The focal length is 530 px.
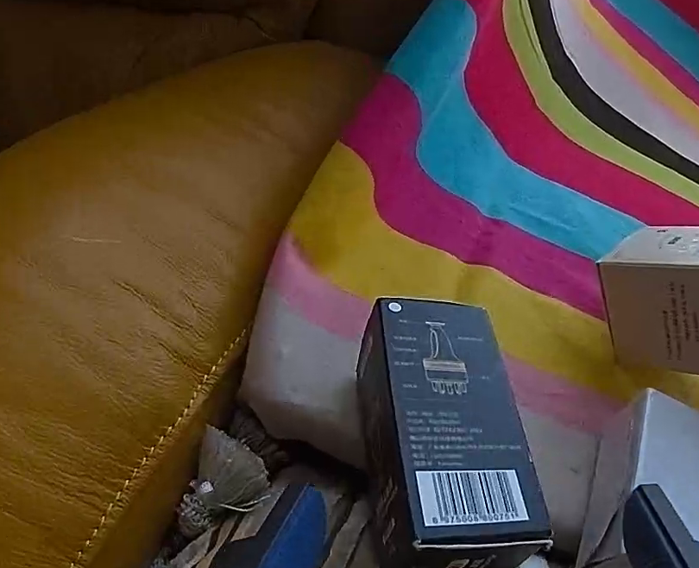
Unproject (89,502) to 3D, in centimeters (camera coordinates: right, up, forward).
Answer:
(-8.3, -6.2, 13.9)

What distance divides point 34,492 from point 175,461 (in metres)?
0.053

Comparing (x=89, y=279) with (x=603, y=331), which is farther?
(x=603, y=331)

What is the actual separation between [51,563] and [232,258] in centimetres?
13.1

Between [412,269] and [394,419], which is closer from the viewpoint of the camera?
[394,419]

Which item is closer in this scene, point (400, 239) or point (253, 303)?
point (253, 303)

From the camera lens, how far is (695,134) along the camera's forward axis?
42.6cm

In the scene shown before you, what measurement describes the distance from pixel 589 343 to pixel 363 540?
0.442 ft

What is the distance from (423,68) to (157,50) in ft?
0.786

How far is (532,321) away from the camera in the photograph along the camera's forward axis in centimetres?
22.5

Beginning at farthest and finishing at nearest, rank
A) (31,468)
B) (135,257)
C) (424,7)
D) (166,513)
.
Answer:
(424,7)
(135,257)
(166,513)
(31,468)

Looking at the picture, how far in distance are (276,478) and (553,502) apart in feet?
0.336

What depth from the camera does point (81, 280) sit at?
0.174m

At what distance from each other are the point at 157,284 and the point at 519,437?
13.5 centimetres

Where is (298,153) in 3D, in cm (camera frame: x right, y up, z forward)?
(-2.7, 6.4, 25.9)

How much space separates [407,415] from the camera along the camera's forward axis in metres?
0.135

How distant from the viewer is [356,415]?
18.6cm

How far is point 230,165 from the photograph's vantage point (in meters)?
0.241

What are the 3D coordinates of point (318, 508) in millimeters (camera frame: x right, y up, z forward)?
(-8, -46, 105)

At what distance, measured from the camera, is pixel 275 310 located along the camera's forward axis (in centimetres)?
20.5

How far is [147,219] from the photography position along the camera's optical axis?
20.4cm

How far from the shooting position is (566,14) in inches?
15.63

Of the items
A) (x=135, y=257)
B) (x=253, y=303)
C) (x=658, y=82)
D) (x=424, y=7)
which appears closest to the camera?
(x=135, y=257)
